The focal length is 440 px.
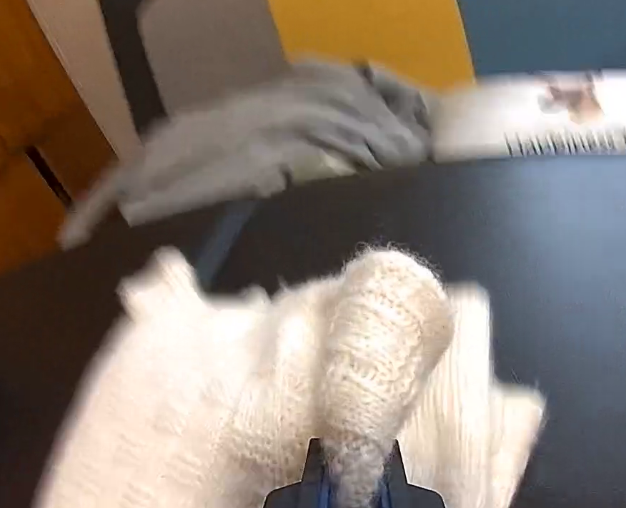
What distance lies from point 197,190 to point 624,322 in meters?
0.718

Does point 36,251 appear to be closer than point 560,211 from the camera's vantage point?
No

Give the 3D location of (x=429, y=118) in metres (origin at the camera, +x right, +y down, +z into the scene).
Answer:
(0.209, -0.260, 0.779)

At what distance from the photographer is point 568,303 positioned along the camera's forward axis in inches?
10.92

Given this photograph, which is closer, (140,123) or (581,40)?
(581,40)

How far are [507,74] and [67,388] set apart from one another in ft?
2.948

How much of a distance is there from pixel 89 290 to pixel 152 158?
0.458 metres

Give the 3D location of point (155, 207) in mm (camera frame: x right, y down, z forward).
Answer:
(-312, -100, 839)

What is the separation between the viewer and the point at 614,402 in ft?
0.689

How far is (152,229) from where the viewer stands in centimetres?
62.7

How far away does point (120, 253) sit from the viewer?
61.4 cm

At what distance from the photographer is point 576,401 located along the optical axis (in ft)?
0.727

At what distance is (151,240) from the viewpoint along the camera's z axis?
0.602 m

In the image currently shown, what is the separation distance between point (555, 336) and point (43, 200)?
4.861 feet

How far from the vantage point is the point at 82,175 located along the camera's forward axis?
1441 mm

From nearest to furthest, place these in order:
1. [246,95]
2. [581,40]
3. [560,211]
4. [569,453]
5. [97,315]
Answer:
[569,453] → [560,211] → [97,315] → [581,40] → [246,95]

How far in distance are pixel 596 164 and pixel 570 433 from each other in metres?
0.303

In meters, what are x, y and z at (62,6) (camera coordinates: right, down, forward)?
(-0.804, -0.840, 1.092)

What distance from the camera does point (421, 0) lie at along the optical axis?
74.6cm

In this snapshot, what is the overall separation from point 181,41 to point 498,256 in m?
0.926

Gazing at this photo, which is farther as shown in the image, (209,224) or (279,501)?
(209,224)

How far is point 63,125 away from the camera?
4.519ft

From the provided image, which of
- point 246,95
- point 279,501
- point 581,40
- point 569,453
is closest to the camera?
point 279,501
